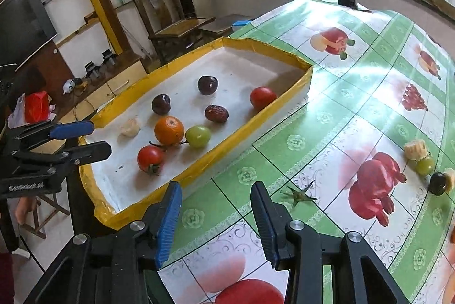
What's the minimum gripper opening that fits around the orange at (169, 130), in millimetres?
36

40 millimeters of clearance, enough for the green grape at (197, 135)?
Yep

what is distance of the red tomato at (262, 95) to the camera
In millimetres, please.
232

